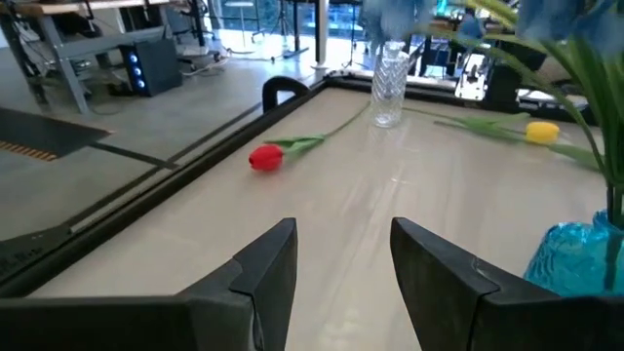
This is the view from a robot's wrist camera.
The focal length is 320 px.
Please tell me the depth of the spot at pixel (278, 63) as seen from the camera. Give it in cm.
Around 410.9 cm

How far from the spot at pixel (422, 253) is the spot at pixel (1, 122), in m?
Around 3.831 m

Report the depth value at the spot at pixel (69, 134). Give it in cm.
Around 251.2 cm

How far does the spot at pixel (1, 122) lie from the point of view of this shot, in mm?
Around 2708 mm

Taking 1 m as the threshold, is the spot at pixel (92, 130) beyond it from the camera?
Yes

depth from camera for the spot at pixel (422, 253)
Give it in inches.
Around 3.2 in

